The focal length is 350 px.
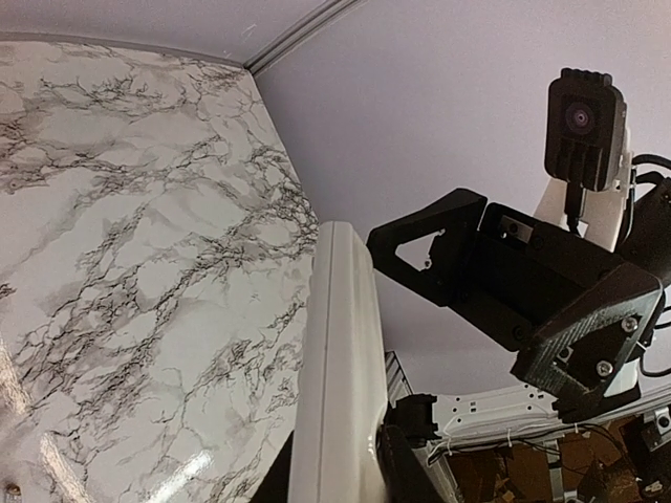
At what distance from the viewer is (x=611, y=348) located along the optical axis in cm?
11.0

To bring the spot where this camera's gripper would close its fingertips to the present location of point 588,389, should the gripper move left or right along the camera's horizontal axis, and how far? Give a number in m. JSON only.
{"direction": "right", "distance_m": 0.099}

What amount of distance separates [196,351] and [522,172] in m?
0.595

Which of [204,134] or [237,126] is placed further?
[237,126]

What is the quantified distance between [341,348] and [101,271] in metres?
0.347

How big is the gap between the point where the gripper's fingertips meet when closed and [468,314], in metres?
0.121

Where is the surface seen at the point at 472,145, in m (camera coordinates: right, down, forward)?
(0.238, -0.208, 0.597)

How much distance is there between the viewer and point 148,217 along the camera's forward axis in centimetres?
39.0

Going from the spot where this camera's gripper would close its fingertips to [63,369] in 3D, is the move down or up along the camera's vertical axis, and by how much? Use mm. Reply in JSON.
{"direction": "down", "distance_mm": 51}

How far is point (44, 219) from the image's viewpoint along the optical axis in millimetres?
274

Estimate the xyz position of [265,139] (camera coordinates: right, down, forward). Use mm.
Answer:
(-149, -232, 655)

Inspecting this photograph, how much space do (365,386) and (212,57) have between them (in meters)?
0.726

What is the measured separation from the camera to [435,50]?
0.570 meters

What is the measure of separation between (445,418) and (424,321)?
0.272m

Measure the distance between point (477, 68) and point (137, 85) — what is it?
1.875 ft

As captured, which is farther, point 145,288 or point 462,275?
point 145,288

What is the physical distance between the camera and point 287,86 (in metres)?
0.709

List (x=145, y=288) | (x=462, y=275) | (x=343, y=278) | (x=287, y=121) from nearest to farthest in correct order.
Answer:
(x=343, y=278) < (x=462, y=275) < (x=145, y=288) < (x=287, y=121)

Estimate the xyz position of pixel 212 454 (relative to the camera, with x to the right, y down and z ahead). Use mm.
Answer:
(-150, 226, 348)

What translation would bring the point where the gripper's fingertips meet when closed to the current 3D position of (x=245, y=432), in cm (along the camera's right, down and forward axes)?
(-12.3, 16.6, 30.7)

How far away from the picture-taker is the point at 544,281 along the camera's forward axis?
6.26 inches

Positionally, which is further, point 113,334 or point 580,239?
point 113,334

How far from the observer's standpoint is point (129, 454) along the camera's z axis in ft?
0.889

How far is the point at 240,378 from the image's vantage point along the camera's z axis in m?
0.426

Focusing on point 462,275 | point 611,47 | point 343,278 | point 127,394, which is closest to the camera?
point 343,278

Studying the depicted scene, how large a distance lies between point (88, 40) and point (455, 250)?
56.1 cm

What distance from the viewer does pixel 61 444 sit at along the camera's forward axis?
219 mm
